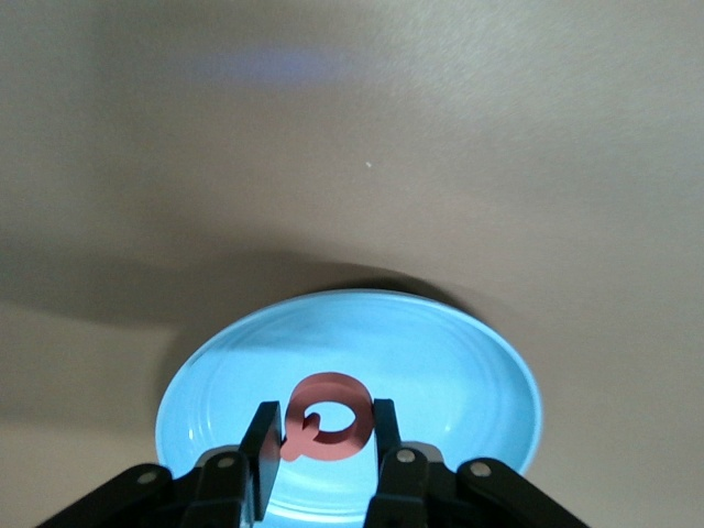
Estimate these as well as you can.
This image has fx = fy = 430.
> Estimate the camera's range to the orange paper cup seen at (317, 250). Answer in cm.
This photo doesn't show any orange paper cup.
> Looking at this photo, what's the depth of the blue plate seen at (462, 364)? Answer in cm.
About 22.1 centimetres
